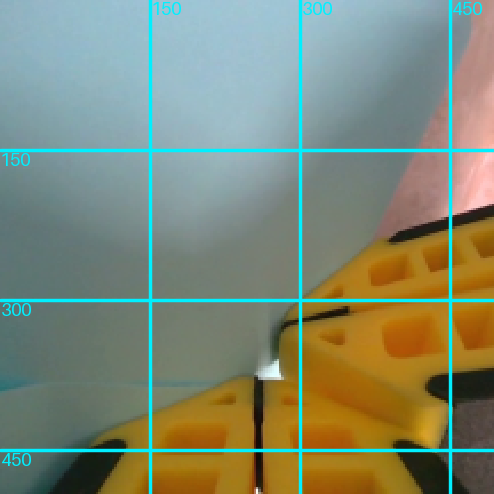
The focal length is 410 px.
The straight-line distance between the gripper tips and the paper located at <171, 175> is 6 centimeters.
